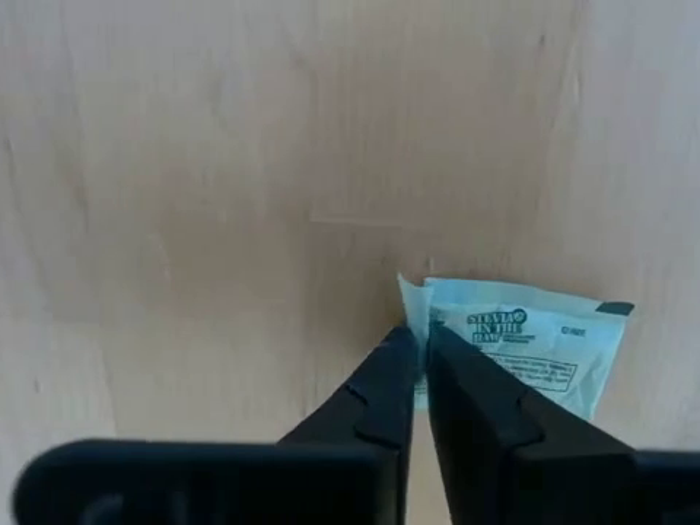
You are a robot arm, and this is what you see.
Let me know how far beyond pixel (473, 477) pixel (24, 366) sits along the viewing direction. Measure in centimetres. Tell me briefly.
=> Measured from the camera, pixel (24, 366) sits behind pixel (473, 477) by 3.9 centimetres.
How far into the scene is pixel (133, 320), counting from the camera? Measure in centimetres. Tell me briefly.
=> In this image, the depth of pixel (133, 320) is roughly 10.0 centimetres.
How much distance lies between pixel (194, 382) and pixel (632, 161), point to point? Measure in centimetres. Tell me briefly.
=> A straight line from pixel (194, 382) to pixel (632, 161) would be 10.2 centimetres long.
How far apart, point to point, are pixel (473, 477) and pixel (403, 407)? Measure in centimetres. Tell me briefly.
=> The actual distance between pixel (473, 477) and pixel (403, 407) is close to 1.4 centimetres.
